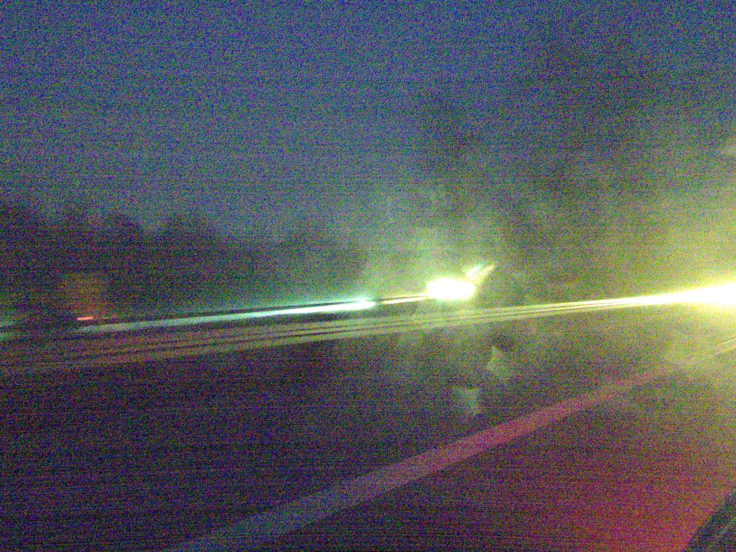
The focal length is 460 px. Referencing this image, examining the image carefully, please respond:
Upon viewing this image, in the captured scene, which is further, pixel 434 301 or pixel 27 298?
pixel 434 301

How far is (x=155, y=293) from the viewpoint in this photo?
52.5 meters

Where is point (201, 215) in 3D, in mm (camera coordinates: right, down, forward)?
(-20409, -7223, 56138)

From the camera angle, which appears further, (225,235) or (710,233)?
(225,235)

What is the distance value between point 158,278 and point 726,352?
5565cm

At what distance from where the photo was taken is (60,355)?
4.92 metres

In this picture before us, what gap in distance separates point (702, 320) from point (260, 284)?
181ft

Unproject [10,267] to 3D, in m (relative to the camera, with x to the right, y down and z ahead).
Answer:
(-20.29, -0.45, 26.12)

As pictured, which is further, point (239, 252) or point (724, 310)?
point (239, 252)

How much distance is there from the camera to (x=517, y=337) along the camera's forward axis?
10201mm

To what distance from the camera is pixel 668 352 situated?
8.54 metres

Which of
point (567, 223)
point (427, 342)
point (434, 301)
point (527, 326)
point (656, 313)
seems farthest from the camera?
point (567, 223)

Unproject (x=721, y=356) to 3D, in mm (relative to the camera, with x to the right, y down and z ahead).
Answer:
(6366, 1389, 8172)

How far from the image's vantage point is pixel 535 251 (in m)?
44.2

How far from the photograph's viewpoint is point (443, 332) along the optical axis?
10.0m

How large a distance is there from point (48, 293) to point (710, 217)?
55438 millimetres

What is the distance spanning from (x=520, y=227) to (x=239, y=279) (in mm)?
37404

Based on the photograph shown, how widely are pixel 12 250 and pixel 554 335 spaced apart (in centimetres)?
4277

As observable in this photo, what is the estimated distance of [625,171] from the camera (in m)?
57.7

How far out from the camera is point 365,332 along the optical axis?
7600mm

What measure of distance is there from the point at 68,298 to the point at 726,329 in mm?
32861

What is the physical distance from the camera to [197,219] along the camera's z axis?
191 feet

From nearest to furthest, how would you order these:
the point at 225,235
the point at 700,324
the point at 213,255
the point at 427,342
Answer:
1. the point at 427,342
2. the point at 700,324
3. the point at 213,255
4. the point at 225,235
